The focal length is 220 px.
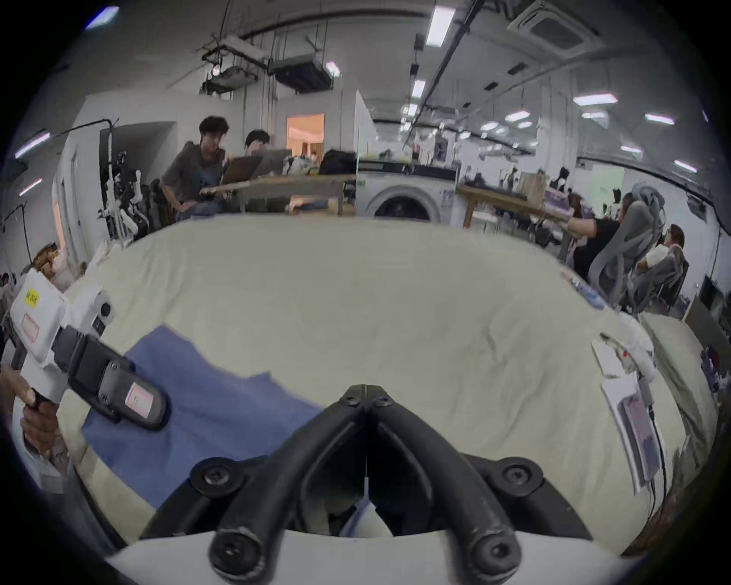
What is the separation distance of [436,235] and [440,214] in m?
0.559

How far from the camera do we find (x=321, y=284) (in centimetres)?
40.0

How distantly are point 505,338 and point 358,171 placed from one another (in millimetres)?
1158

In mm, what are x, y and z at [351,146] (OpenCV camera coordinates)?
(-387, -3993, 5038)

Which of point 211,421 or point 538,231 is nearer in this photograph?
point 211,421

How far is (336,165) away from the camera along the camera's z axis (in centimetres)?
110.9

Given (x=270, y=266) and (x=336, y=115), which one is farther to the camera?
(x=336, y=115)

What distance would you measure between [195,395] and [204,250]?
0.539 meters

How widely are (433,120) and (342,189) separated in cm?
765.7

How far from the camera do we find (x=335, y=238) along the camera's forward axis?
0.642m

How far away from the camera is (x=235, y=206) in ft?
4.469

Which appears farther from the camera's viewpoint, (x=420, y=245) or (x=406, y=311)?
(x=420, y=245)

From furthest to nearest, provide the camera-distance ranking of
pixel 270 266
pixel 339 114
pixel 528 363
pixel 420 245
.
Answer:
pixel 339 114 > pixel 420 245 > pixel 270 266 > pixel 528 363

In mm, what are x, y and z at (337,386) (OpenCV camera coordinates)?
(-30, 100, 217)

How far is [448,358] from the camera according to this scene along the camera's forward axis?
25.6 cm

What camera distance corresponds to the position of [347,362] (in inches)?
9.77

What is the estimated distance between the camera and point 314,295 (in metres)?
0.367

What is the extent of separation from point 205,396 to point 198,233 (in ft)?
2.794

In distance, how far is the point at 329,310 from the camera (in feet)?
1.088

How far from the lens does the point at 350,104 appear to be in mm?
4369

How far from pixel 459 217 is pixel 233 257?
1.249 m

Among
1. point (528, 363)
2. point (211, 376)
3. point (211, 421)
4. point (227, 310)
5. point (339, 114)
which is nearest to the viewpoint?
point (211, 421)

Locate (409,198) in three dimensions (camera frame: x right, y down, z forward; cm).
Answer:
(25.9, -55.5, 117.8)
